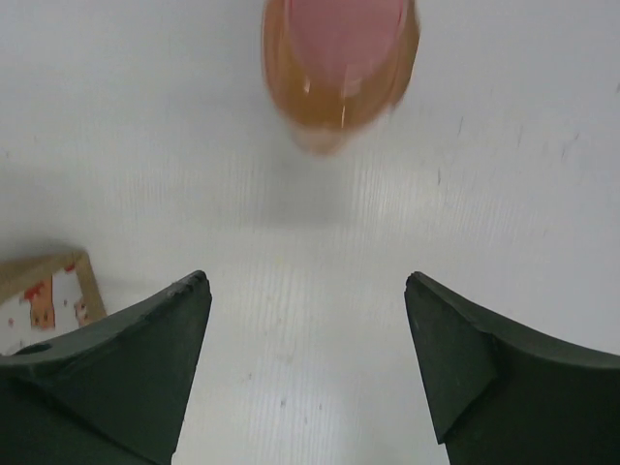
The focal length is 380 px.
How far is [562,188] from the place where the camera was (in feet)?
0.99

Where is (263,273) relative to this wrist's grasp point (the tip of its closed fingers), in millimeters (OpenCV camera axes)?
(-40, 15, 171)

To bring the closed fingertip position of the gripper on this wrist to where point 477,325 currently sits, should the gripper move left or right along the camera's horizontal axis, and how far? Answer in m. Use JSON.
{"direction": "right", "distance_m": 0.042}

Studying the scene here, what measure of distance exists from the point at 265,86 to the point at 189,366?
220 mm

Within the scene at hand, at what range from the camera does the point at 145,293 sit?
32.5cm

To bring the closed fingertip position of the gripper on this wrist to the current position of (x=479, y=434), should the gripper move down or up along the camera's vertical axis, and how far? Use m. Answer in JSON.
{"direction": "down", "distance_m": 0.029}

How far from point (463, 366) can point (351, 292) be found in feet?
0.76

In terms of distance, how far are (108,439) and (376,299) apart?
0.888ft

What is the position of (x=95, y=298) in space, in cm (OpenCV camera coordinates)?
(-18.6, 5.5, 32.2)

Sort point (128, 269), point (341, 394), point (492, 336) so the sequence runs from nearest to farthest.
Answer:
point (492, 336) < point (128, 269) < point (341, 394)

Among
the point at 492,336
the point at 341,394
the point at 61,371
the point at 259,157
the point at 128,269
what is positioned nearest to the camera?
the point at 61,371

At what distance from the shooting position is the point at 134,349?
86 mm

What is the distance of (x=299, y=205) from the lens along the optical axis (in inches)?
12.01

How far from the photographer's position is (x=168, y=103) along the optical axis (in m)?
0.28

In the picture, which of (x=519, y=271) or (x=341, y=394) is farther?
(x=341, y=394)

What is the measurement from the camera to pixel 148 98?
283 mm

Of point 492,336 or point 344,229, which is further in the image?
point 344,229

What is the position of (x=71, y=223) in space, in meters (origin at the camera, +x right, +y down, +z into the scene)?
(-0.198, -0.010, 0.308)

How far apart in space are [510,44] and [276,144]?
0.616ft

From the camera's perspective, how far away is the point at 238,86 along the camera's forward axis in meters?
0.28

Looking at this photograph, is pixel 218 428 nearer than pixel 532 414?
No

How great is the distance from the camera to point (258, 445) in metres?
0.37

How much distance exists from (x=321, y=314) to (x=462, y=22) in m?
0.25

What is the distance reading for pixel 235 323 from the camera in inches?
13.11

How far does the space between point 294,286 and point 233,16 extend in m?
0.21

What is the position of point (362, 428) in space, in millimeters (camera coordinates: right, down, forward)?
(50, 188, 364)

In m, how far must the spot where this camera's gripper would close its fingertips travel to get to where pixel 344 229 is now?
0.17
